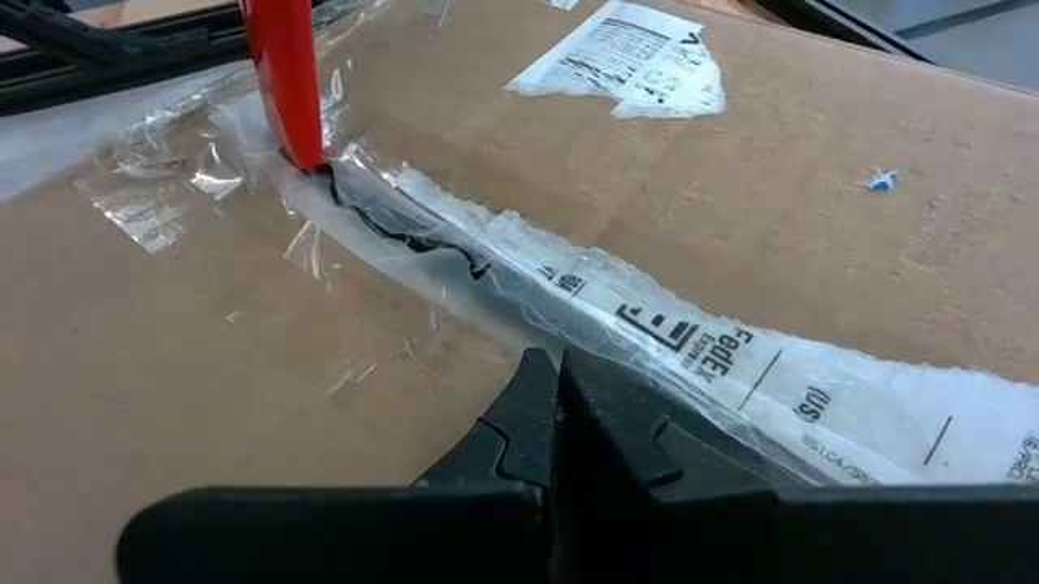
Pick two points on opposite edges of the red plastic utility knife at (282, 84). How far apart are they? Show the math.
Real size ≈ 1.6 cm
Endpoints: (261, 86), (317, 81)
Size in the image = √((317 - 261)² + (86 - 81)²) = 56 px
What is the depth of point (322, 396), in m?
0.123
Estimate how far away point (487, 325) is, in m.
0.129
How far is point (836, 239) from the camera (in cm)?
12.0
